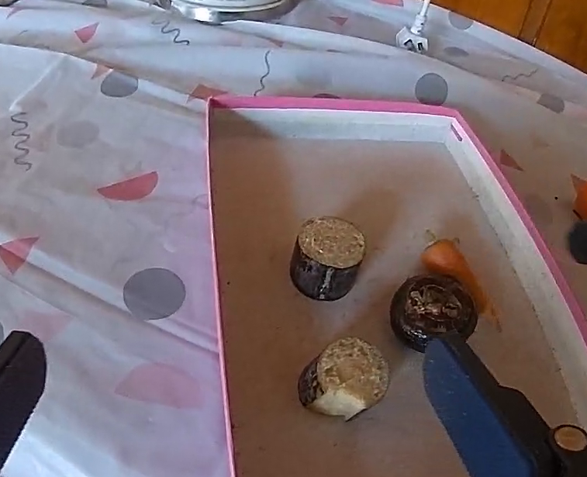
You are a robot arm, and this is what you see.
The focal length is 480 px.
the spot at (x=112, y=93) depth	336 millimeters
depth reading for the spot at (x=83, y=368)	195 millimeters
more remote of the spot at (x=201, y=378) and the spot at (x=288, y=271)	the spot at (x=288, y=271)
the spot at (x=368, y=164) depth estimate	320 millimeters
